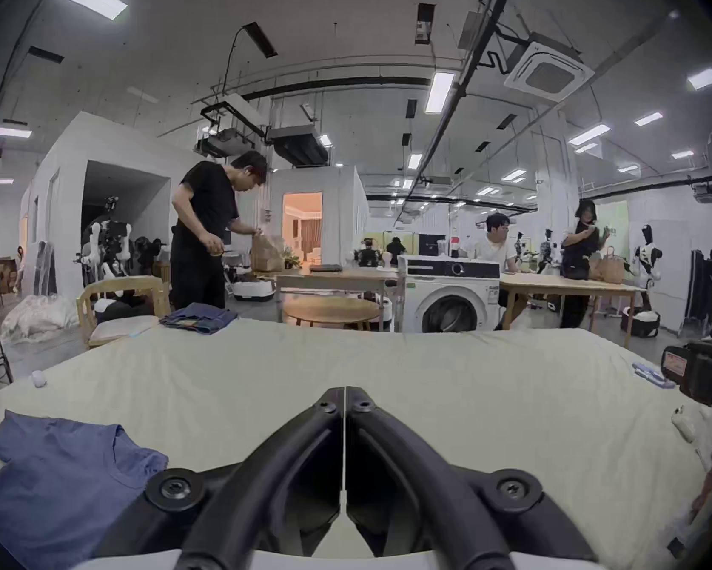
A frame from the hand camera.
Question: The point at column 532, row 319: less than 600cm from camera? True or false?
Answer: True.

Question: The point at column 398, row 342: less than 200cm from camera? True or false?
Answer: True.

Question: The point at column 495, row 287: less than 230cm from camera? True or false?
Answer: True.

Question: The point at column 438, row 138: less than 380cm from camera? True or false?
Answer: False.

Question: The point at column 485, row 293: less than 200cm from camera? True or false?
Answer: True.

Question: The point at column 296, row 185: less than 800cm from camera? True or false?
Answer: True.

